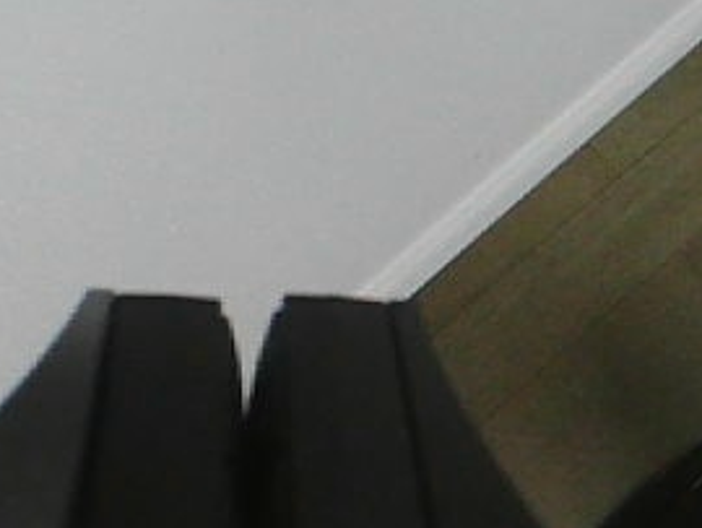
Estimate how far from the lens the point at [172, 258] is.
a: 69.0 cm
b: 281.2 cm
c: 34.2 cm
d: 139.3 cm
c
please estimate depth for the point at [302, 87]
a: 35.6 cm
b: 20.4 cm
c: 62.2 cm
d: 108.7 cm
a
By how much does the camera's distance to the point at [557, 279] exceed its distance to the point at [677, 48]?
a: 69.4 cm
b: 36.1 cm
a
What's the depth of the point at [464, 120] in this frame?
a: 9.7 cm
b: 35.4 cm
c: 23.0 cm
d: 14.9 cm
b
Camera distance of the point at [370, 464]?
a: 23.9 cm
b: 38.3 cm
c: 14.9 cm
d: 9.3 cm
d
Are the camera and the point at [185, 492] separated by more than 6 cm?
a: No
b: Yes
b
